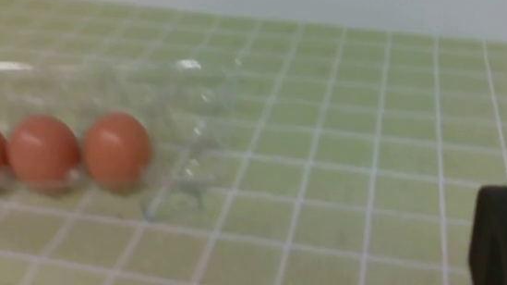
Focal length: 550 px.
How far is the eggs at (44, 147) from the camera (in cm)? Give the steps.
Real span ≈ 4.8 cm
Opposite edges: (44, 115), (44, 188)
Apparent span = 188 − 115 = 73 px
Distance from the camera = focal length × real span ÷ apparent span = 550 × 4.8 ÷ 73 = 36.2 cm
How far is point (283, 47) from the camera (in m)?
0.547
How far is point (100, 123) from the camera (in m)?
0.372
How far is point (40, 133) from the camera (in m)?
0.363
